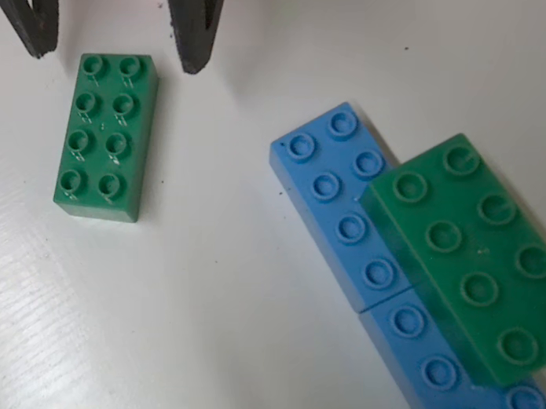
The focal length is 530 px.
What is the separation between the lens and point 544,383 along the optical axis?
0.211 m

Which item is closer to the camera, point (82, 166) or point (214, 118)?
point (82, 166)

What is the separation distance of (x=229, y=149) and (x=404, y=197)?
68mm

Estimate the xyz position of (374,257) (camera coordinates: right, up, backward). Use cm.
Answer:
(3.1, -1.7, -20.0)

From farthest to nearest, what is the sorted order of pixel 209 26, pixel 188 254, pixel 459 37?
pixel 459 37, pixel 188 254, pixel 209 26

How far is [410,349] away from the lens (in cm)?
19.5

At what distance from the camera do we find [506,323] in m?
0.187

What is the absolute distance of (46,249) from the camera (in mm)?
209

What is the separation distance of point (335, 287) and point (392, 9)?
110 millimetres

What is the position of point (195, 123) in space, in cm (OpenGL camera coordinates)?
(-3.3, 3.2, -22.7)

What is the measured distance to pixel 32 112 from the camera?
224 mm

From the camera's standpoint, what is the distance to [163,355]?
0.202 m

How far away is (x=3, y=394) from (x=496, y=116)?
0.702 feet

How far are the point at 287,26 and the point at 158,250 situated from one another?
0.346ft

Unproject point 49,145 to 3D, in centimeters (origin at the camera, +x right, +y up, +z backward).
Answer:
(-9.8, 2.5, -22.1)

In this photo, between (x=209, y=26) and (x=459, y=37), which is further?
(x=459, y=37)

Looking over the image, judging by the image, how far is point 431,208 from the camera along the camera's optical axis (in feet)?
0.645

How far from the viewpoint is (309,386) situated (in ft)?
0.670

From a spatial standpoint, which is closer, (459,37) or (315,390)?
(315,390)

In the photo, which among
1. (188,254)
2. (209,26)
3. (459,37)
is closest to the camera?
(209,26)

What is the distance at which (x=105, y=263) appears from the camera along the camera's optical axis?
209mm

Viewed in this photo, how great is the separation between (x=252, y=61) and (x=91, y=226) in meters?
0.095

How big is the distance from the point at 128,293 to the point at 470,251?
11.6cm
